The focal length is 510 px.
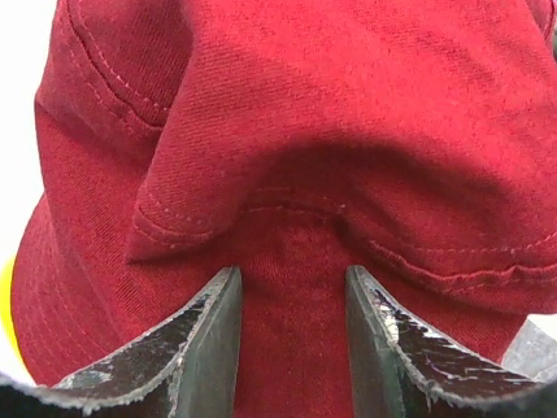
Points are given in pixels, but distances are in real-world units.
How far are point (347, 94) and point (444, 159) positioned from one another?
0.03 metres

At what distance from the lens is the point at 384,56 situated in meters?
0.12

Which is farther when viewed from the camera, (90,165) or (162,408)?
(90,165)

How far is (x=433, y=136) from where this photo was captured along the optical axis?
0.11 m

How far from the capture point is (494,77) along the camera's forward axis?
0.13 metres

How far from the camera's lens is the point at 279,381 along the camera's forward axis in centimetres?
14.3

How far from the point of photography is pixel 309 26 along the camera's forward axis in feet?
0.37

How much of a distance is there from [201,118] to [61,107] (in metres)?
0.06

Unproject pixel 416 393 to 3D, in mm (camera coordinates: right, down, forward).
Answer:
(18, 24, 66)

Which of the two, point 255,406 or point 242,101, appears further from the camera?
point 255,406

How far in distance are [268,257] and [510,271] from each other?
0.07 m

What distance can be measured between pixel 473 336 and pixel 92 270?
111 millimetres

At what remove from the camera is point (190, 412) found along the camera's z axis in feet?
0.25

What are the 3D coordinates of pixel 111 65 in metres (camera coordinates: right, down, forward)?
(-0.043, -0.037, 0.133)

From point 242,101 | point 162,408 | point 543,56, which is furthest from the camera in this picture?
point 543,56

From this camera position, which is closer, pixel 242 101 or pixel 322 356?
pixel 242 101

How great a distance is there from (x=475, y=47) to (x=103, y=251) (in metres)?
0.12

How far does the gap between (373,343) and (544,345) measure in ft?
2.33

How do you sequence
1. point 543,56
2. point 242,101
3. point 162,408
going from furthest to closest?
point 543,56 > point 242,101 > point 162,408

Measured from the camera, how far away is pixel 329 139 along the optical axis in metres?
0.11

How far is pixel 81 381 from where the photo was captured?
0.07 metres

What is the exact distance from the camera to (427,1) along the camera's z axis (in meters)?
0.13

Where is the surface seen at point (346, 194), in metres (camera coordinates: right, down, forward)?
(0.017, -0.004, 0.125)
